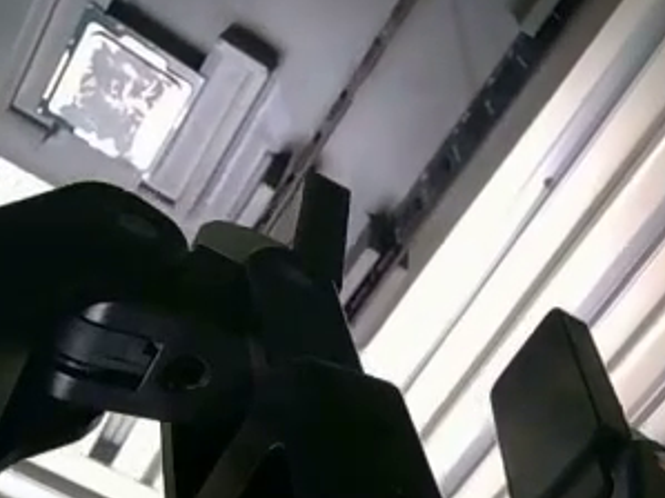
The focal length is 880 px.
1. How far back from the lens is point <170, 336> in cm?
~10.1 centimeters.
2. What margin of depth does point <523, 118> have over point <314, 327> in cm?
~15.3 centimeters.
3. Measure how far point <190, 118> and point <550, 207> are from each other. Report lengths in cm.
~11.5 centimeters.
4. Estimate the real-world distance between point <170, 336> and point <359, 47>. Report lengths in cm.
~17.3 centimeters.
